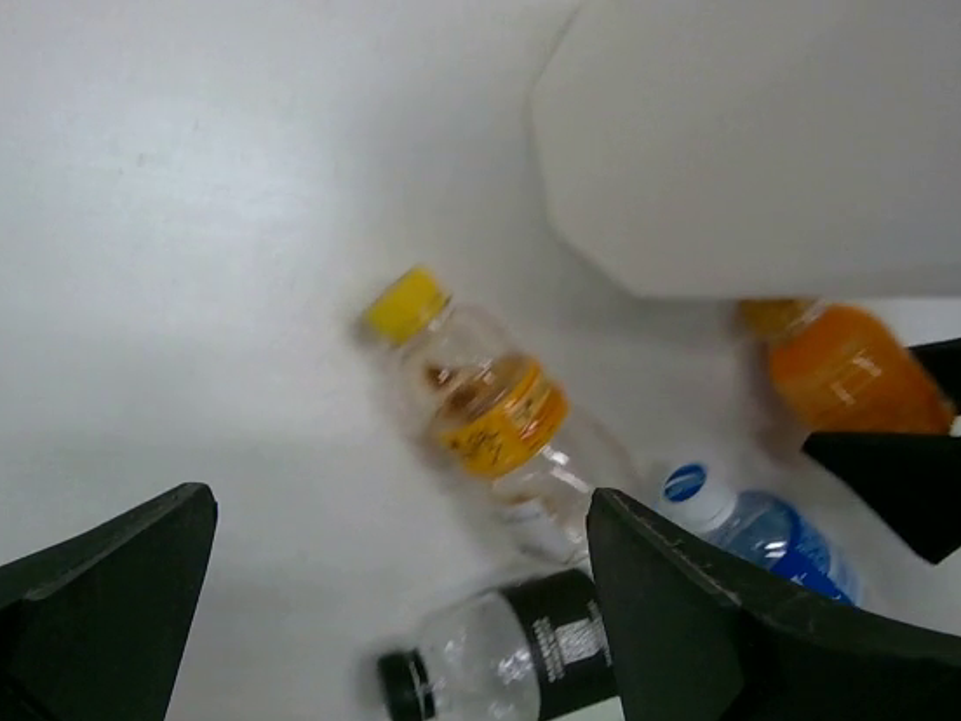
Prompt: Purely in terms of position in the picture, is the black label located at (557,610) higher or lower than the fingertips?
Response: lower

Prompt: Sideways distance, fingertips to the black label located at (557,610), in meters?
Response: 0.063 m to the right

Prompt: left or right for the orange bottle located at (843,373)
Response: right

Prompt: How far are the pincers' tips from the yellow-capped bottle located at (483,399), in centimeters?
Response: approx. 14.1 cm

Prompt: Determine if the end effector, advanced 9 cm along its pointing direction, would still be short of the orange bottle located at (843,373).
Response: yes

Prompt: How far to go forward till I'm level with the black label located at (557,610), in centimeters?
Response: approx. 4.3 cm

